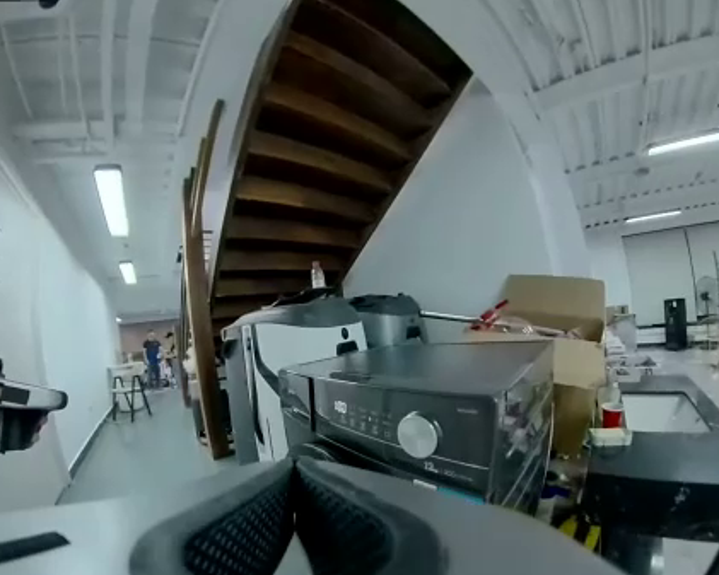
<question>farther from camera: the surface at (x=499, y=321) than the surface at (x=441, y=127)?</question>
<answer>No.</answer>
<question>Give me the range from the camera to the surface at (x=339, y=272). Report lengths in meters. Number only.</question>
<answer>2.39</answer>
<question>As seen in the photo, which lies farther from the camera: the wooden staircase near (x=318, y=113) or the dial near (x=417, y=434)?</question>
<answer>wooden staircase</answer>
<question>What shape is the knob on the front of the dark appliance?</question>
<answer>Round</answer>
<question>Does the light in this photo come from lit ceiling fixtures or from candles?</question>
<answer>The light comes from lit ceiling fixtures.</answer>
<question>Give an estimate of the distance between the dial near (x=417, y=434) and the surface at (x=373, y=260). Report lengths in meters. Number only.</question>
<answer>1.95</answer>
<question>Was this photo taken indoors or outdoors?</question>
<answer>Indoors</answer>
